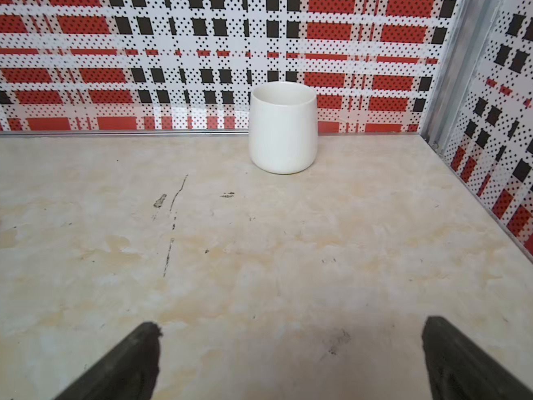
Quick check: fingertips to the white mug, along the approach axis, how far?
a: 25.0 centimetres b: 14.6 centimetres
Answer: a
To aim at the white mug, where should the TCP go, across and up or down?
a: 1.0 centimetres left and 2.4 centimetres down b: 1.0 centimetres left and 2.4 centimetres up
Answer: b
